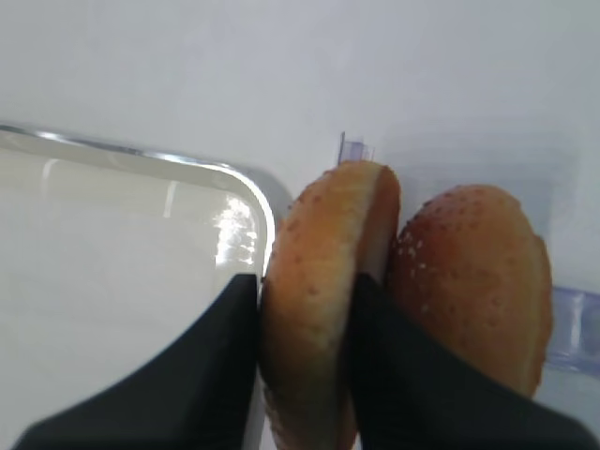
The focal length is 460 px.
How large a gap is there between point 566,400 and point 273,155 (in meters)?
0.172

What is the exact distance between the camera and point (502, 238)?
125 millimetres

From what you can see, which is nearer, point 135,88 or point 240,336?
point 240,336

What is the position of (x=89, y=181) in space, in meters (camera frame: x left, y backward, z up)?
(0.105, -0.226, 0.014)

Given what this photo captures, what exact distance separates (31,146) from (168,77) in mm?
73

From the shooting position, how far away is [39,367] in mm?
226

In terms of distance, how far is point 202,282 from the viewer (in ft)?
0.719

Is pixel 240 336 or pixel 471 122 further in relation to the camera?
pixel 471 122

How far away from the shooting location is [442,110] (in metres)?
0.211

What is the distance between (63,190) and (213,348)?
0.595 feet

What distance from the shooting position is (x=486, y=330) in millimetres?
116

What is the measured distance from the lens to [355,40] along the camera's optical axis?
8.53 inches

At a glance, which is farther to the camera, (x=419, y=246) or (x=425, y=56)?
(x=425, y=56)

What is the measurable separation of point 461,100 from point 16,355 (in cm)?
24.6

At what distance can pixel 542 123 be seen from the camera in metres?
0.206

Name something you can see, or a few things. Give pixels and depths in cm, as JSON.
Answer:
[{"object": "domed golden-brown speckled top bun", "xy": [323, 292], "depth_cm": 9.6}]

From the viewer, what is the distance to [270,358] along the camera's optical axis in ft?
0.331

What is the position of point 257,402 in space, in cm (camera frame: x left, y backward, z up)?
(2.1, -21.6, -9.0)
